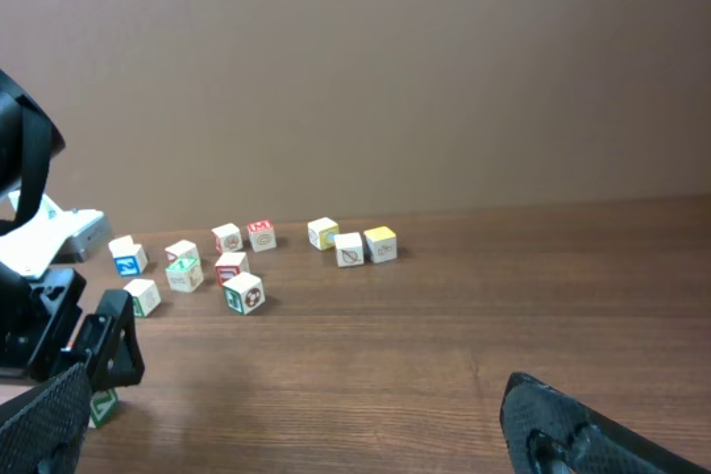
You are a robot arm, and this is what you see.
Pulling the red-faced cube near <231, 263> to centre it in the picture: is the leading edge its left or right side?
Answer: right
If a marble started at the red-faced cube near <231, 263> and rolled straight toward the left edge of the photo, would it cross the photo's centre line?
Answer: no
